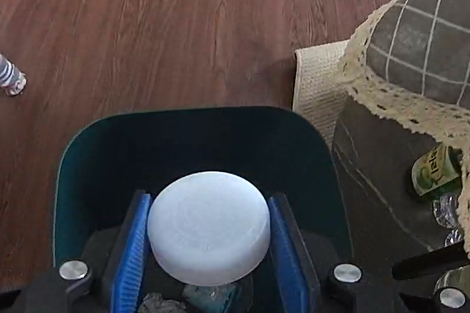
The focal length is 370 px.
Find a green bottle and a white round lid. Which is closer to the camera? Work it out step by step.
Green bottle: pixel (432, 171), depth ≈ 38.4 cm
White round lid: pixel (209, 234), depth ≈ 10.4 cm
Compare the depths: 10.4 < 38.4
Answer: white round lid
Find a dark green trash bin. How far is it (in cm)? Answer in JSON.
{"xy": [105, 156], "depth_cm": 32.3}
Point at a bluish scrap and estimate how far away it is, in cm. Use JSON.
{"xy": [212, 299], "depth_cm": 45.4}
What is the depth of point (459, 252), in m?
0.28
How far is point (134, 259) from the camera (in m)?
0.09
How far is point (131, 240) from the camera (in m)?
0.09
